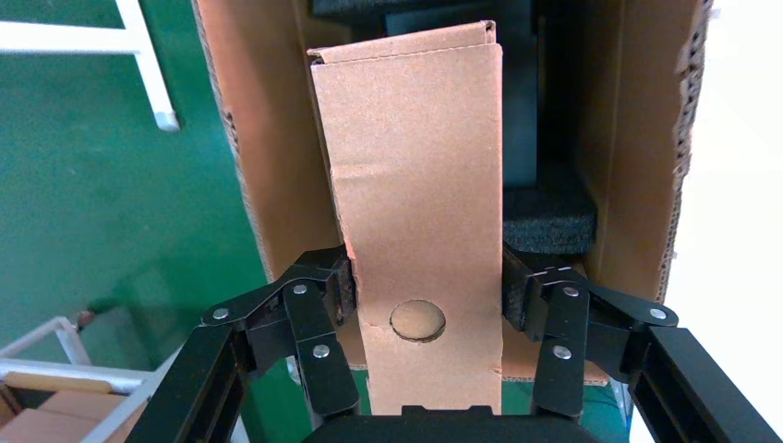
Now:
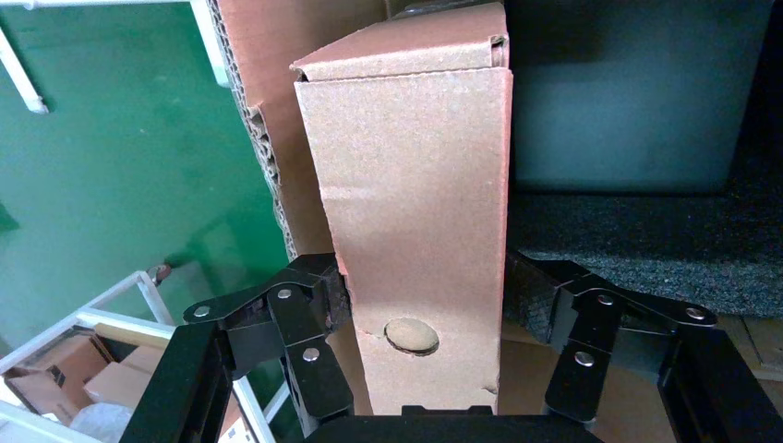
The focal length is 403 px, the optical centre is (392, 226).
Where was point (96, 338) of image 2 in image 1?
[5, 388]
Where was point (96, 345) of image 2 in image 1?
[4, 396]
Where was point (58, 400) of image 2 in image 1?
out of view
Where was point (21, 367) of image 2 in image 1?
out of view
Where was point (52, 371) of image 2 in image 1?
out of view
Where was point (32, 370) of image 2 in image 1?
out of view
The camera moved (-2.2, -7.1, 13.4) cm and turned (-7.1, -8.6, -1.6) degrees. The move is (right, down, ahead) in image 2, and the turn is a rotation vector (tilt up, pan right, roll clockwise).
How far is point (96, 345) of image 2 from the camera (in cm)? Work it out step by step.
Match in image 1: (4, 396)
Lens distortion: small
Without the rotation = (4, 396) rotated by (7.1, 8.6, 1.6) degrees = (115, 316)
Parallax in y = 316 - 345 = -29 px
Pixels from centre = 316 - 226 = 90 px
Depth = (focal length · move down - pixels from centre · move ahead) / parallax = (403 · (-7.1) - 90 · 13.4) / (-29) = (-2861.3 - 1206) / (-29) = -4067.3 / (-29) = 140.3 cm
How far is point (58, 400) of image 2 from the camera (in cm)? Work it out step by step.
Match in image 1: out of view, so can't triangulate
Depth by eye ≈ 129.0 cm
